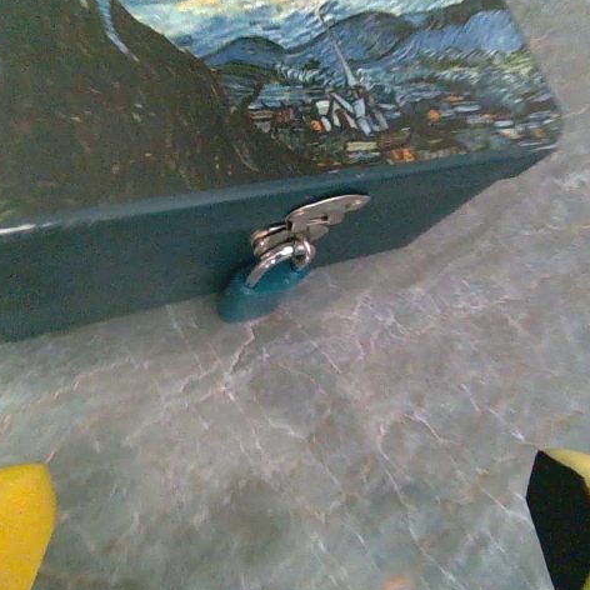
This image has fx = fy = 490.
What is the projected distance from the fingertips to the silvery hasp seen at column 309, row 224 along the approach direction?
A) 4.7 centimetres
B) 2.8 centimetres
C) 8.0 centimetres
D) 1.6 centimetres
A

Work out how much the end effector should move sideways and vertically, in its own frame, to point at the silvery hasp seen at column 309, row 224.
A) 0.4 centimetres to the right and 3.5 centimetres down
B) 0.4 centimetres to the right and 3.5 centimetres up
B

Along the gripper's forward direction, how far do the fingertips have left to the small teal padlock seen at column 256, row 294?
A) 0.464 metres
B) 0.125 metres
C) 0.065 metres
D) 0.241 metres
C

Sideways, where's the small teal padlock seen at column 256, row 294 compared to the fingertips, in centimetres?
1.0 centimetres to the left

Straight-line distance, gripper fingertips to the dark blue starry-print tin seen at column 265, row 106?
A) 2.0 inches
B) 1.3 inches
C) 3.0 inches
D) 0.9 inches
C

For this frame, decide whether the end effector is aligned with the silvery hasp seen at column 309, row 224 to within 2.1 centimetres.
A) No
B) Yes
A

